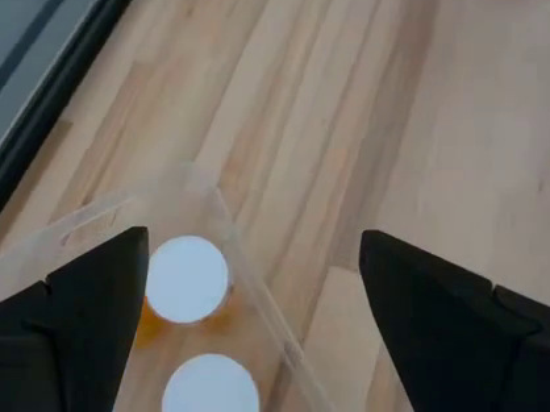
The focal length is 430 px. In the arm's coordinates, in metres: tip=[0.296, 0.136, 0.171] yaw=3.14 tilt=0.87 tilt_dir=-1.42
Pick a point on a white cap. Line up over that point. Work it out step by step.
White cap: pixel (211, 386)
Where the gripper would land: (294, 348)
Error right in the picture ≈ -0.035 m
Error up in the picture ≈ -0.025 m
Picture right, in the arm's axes = (cos(yaw), sin(yaw)) = (cos(3.14), sin(3.14)) = (-1.000, 0.002)
Picture up, in the arm's axes = (-sin(yaw), cos(yaw)) = (-0.002, -1.000)
Move = error right · picture right + error up · picture up = -0.035 · (-1.000, 0.002) + (-0.025) · (-0.002, -1.000) = (0.035, 0.025) m
Target = tip + move = (0.296, 0.136) + (0.035, 0.025) = (0.331, 0.161) m
Distance to move = √(0.035² + 0.025²) = 0.043 m
Lined up to begin with (within 0.02 m)? 0.043 ≥ 0.02, so no
